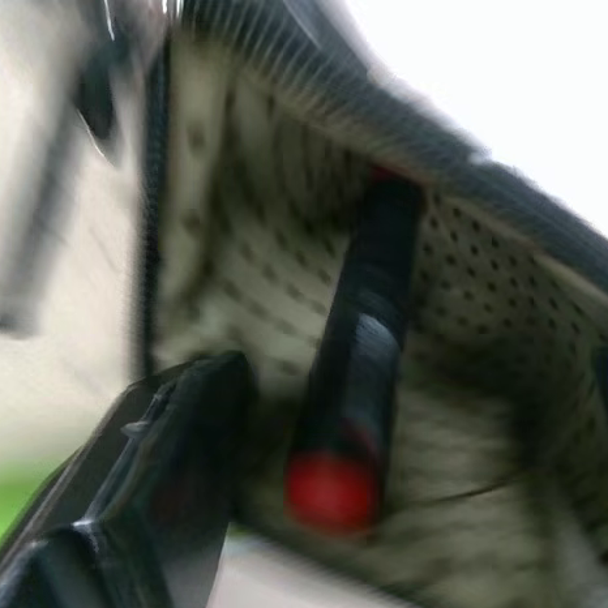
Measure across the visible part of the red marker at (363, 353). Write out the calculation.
Physical span ≈ 1.6 cm
Opposite edges: (320, 347), (400, 359)
Apparent span = sqrt((400 - 320)^2 + (359 - 347)^2) = 81 px
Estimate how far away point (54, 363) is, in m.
0.115
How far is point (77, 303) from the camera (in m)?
0.110
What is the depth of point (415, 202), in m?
0.122
